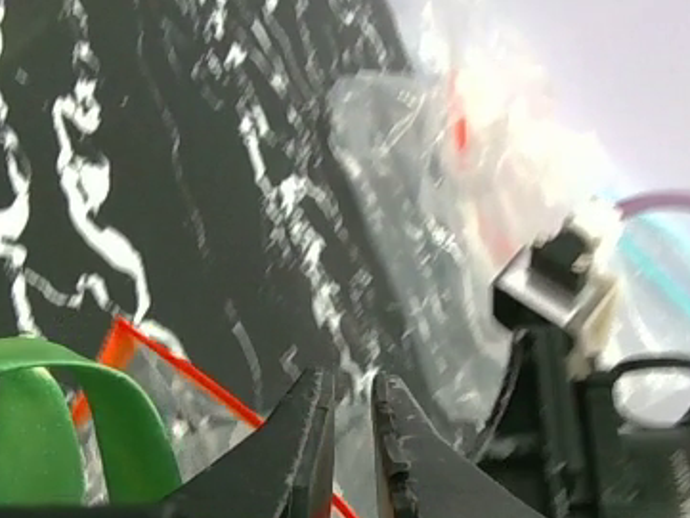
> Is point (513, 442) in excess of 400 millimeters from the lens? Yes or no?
no
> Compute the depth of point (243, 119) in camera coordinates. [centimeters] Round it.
39 centimeters
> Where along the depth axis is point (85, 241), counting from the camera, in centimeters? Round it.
27 centimeters
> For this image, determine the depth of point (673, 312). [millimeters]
573 millimeters
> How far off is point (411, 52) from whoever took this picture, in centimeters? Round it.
66 centimeters
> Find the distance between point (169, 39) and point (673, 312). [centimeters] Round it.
43 centimeters
